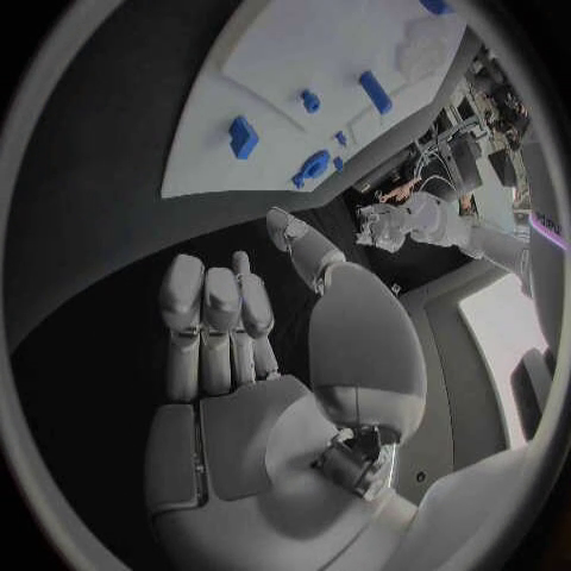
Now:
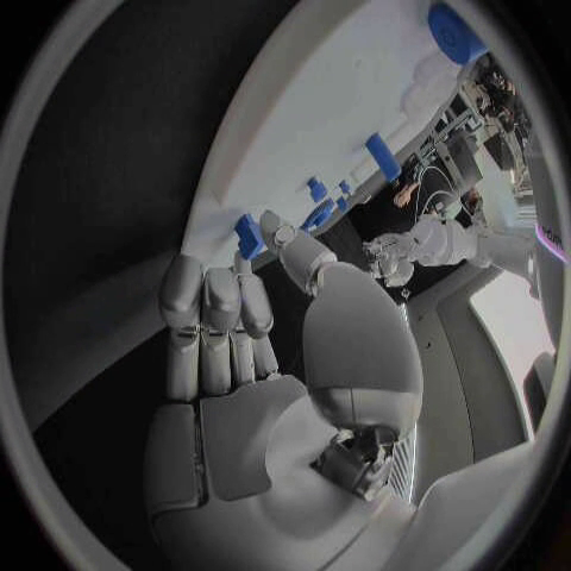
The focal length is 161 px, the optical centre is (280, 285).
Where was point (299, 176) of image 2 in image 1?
[294, 82]
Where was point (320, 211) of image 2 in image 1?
[315, 159]
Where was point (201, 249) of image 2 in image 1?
[196, 138]
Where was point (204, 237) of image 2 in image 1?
[201, 121]
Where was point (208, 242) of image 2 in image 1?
[204, 132]
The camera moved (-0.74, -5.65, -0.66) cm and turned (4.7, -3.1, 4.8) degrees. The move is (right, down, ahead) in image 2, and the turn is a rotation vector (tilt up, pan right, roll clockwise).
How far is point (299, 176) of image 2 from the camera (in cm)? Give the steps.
In image 1: (294, 82)
Lens distortion: too large to triangulate
Estimated depth ≈ 9.9 cm
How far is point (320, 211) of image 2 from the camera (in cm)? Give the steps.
In image 1: (315, 159)
Lens distortion: too large to triangulate
Estimated depth ≈ 25.1 cm
